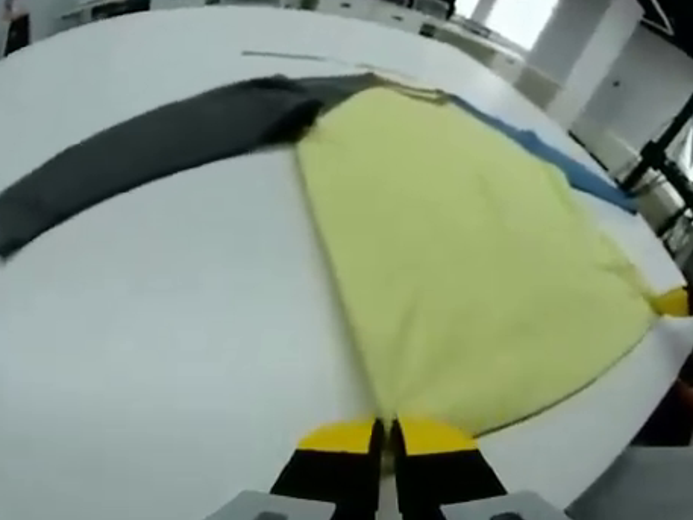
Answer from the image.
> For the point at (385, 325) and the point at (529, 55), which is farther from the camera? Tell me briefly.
The farther one is the point at (529, 55).
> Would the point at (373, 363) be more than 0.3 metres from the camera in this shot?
No
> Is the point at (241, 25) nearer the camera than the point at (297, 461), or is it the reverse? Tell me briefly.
The point at (297, 461), I think.
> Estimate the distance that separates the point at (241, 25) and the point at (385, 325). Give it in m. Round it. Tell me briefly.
Best guess: 0.70 metres.
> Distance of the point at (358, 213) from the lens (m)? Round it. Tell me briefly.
That's 0.21 metres.
